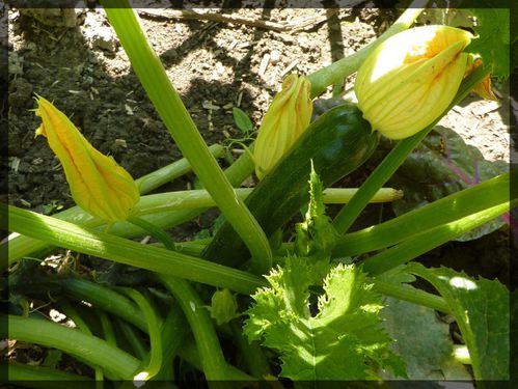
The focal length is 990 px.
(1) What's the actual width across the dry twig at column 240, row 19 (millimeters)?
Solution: 7
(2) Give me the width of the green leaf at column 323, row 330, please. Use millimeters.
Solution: 107
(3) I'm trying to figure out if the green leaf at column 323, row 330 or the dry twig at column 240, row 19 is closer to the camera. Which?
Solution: green leaf
